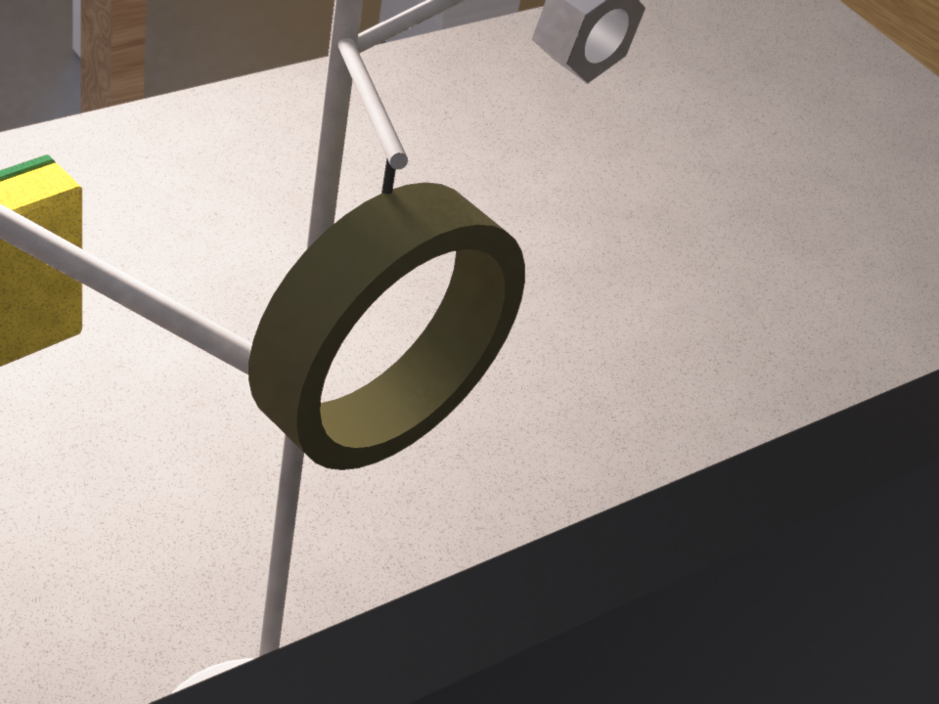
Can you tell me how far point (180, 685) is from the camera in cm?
87.8

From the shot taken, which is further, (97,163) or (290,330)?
(97,163)

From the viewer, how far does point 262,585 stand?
0.948 metres

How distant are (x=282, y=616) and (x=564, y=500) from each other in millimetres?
285

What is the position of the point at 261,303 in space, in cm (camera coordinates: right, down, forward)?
(-13.5, -3.2, 111.6)

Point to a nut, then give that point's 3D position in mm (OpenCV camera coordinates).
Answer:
(588, 33), at (47, -125, 675)

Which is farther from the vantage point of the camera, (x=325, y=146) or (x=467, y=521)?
(x=467, y=521)

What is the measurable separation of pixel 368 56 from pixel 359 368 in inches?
13.93

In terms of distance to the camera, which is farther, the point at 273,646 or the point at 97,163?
the point at 97,163

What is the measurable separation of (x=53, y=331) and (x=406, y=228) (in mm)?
307

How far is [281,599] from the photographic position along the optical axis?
77.5cm

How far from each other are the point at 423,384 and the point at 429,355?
1.1cm

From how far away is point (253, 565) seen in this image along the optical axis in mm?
957

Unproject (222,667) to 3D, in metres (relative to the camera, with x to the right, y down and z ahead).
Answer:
(-0.128, 0.163, 0.888)

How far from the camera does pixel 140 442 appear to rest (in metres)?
1.011

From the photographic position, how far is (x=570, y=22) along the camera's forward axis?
0.672 m

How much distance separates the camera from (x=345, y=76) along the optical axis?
1.913 feet

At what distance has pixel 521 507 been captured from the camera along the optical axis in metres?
1.020
